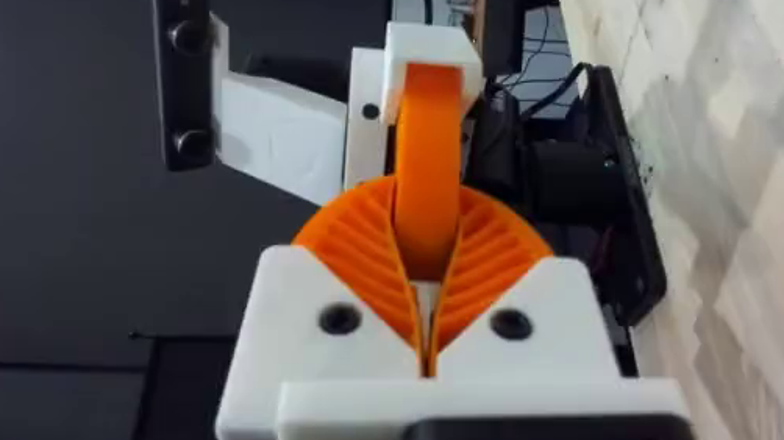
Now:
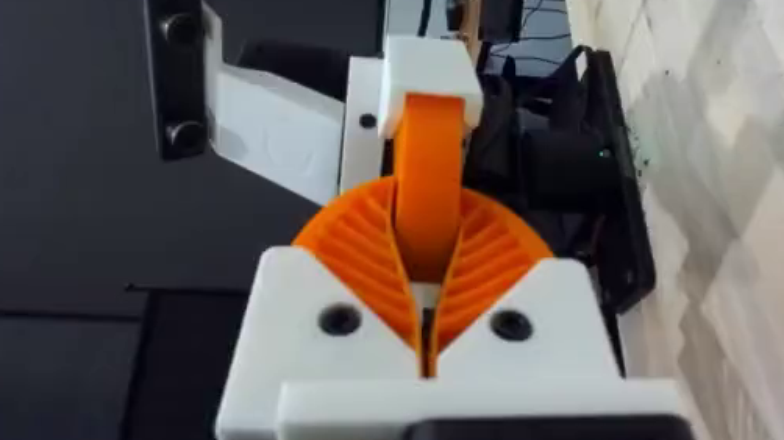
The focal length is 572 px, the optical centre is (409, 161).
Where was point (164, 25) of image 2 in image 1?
[173, 33]
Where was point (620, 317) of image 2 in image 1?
[633, 329]
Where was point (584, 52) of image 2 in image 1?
[585, 69]
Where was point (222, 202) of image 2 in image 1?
[229, 248]
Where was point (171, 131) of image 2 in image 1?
[177, 139]
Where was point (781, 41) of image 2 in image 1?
[776, 29]
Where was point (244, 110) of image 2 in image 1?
[249, 114]
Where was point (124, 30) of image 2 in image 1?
[134, 81]
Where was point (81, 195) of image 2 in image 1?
[88, 244]
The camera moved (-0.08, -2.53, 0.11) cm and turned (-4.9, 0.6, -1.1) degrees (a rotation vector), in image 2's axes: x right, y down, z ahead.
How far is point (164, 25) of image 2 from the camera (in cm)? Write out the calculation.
Match in image 1: (173, 33)
Lens distortion: small
Corrected for the turn = (173, 33) rotated by (4.9, -0.6, 1.1) degrees = (163, -25)
Parallax in y = -25 − 25 = -50 px
Pixels from centre = -25 − 161 = -186 px
Depth = (focal length × move down − pixels from centre × move ahead) ÷ parallax = (572 × (-2.53) − (-186) × 0.11) ÷ (-50) = (-1447.16 − (-20.46)) ÷ (-50) = -1426.7 ÷ (-50) = 28.5 cm
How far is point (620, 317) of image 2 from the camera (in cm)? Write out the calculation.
Match in image 1: (633, 329)
Lens distortion: small
Corrected for the turn = (633, 329) rotated by (4.9, -0.6, 1.1) degrees = (619, 281)
Parallax in y = 281 − 317 = -36 px
Pixels from centre = 281 − 161 = 120 px
Depth = (focal length × move down − pixels from centre × move ahead) ÷ parallax = (572 × (-2.53) − 120 × 0.11) ÷ (-36) = (-1447.16 − 13.2) ÷ (-36) = -1460.36 ÷ (-36) = 40.6 cm
